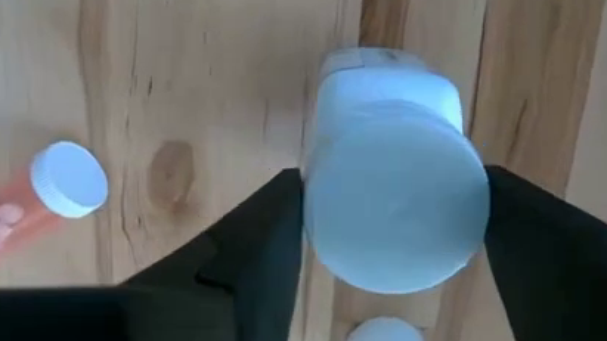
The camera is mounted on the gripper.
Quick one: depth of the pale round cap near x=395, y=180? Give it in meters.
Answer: About 0.094 meters.
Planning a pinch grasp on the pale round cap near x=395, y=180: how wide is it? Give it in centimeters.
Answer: Best guess: 3.7 centimeters.
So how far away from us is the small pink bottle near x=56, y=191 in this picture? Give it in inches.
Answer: The small pink bottle near x=56, y=191 sits about 6.0 inches away.
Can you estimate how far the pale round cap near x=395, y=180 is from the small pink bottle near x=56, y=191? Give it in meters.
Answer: approx 0.119 meters
